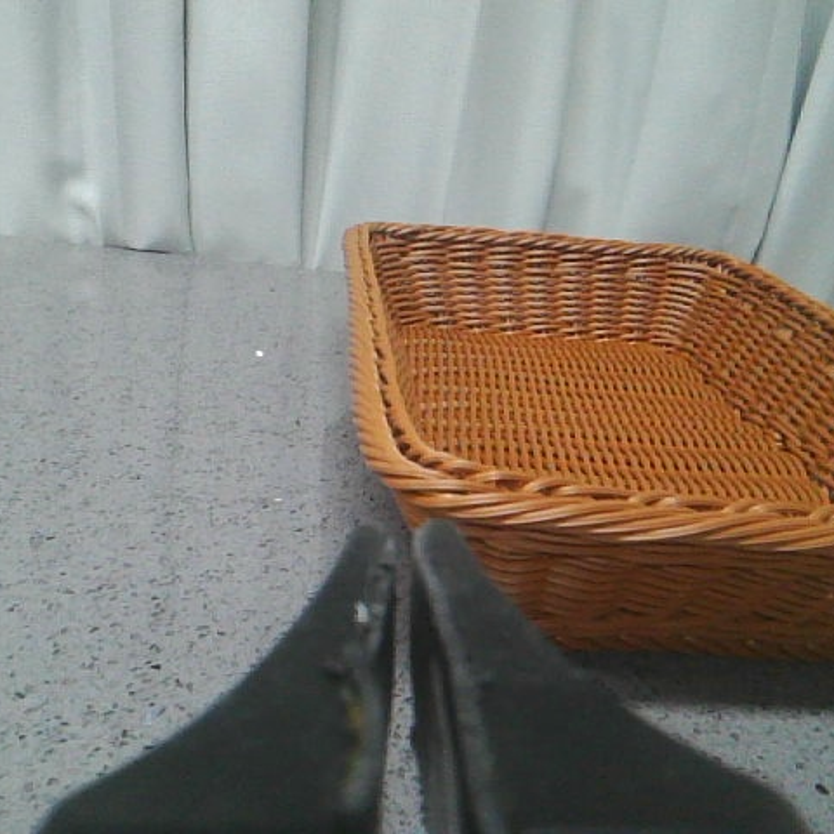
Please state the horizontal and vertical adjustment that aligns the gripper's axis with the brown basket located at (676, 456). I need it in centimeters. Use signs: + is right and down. (+12.4, +9.1)
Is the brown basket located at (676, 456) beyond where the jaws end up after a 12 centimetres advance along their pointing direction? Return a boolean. True
